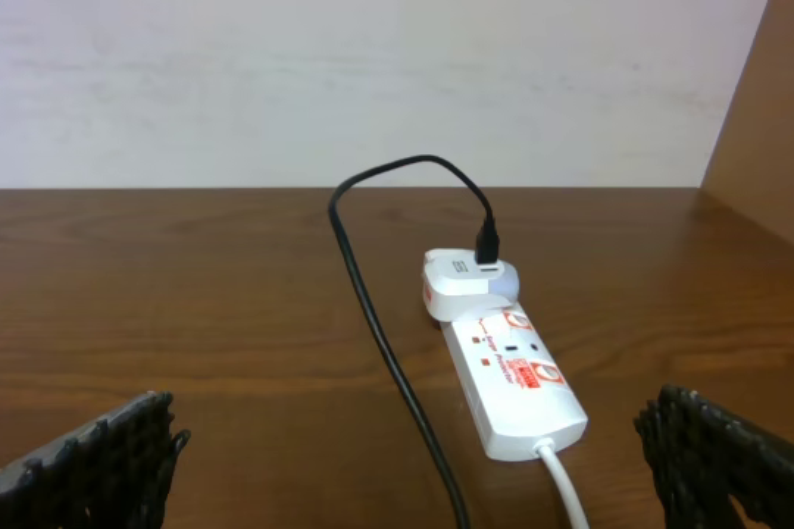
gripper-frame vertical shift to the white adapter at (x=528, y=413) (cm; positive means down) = 12.6
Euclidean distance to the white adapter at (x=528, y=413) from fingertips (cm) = 20.8
